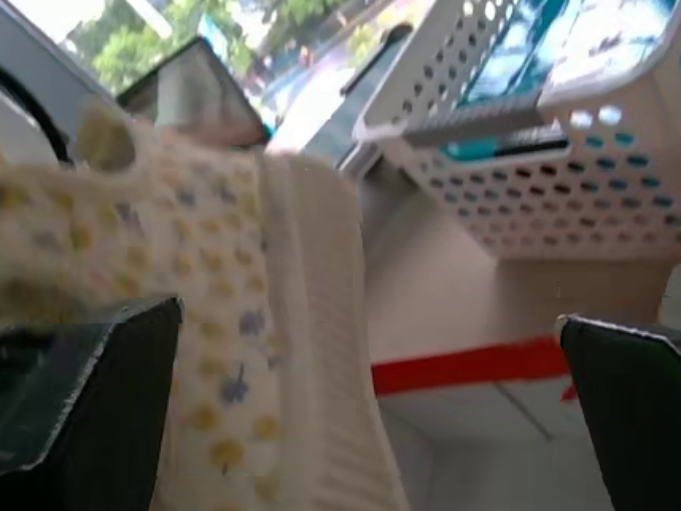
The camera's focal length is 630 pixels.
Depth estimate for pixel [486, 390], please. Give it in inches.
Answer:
11.6 in
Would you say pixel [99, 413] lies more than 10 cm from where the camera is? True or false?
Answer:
False
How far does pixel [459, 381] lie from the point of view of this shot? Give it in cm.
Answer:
28.9 cm
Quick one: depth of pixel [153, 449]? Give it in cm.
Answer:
8.5 cm
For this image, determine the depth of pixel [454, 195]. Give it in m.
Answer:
0.377 m
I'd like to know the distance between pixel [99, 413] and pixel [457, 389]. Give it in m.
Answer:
0.249 m
